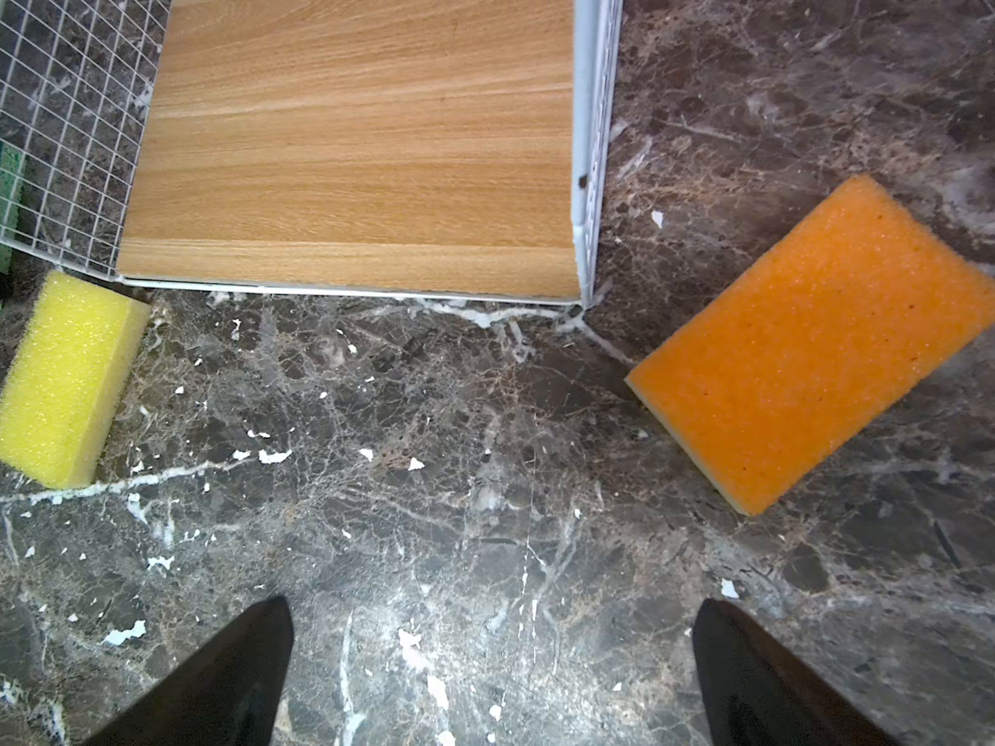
Tell me the sideways distance I'd have to cover to line up with the orange rectangular foam sponge seen at (860, 301). Right: 144 millimeters.
To center the gripper on the yellow sponge seen at (52, 418), go left or right? Left.
Is moving up or moving down in the wrist cam view what aims the gripper at the orange rectangular foam sponge seen at (860, 301)? Up.
Tell me the along-axis distance from the gripper's tips to the yellow sponge seen at (52, 418). 160 millimeters.
Please tell me the depth of the orange rectangular foam sponge seen at (860, 301) as seen from the camera. 160 millimeters.
